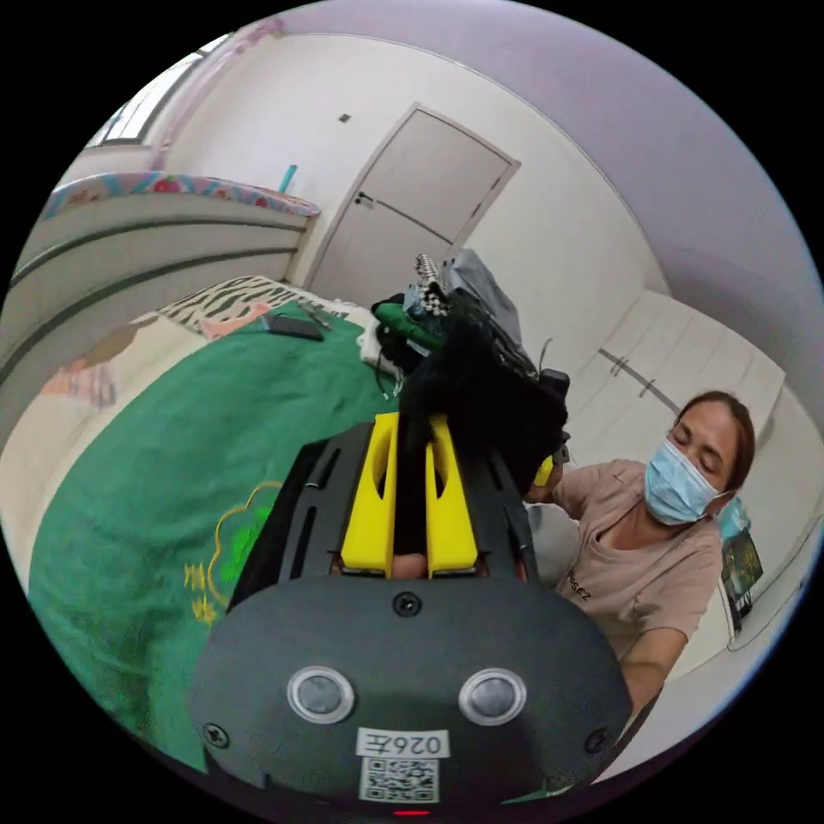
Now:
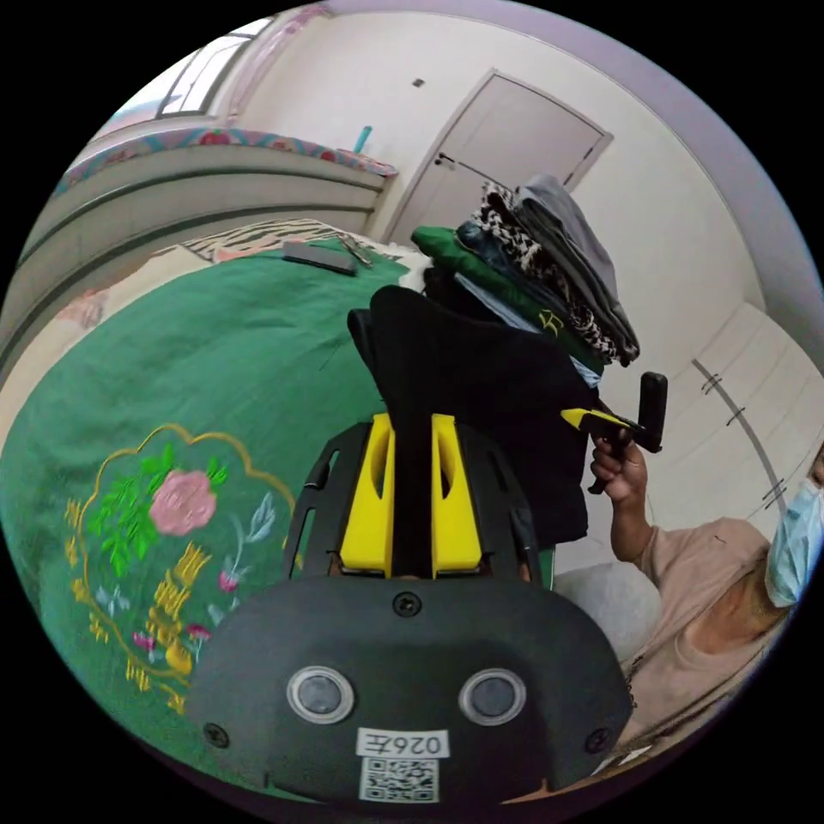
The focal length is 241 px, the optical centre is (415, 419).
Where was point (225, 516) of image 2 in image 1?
hidden
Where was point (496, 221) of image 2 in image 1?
[436, 303]
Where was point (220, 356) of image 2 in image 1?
[271, 429]
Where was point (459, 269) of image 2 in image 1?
[410, 337]
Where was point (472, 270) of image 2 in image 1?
[420, 338]
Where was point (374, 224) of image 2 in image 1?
[298, 264]
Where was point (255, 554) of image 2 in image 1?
hidden
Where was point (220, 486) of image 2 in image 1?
hidden
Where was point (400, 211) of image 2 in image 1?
[322, 251]
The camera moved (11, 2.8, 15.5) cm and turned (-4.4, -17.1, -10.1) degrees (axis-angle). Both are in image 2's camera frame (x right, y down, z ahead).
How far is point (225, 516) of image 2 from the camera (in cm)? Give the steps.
In image 1: hidden, so can't triangulate
Estimated depth ~ 14.1 cm
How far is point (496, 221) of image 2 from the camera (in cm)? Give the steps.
In image 1: (436, 303)
Lens distortion: too large to triangulate
Estimated depth ~ 27.2 cm
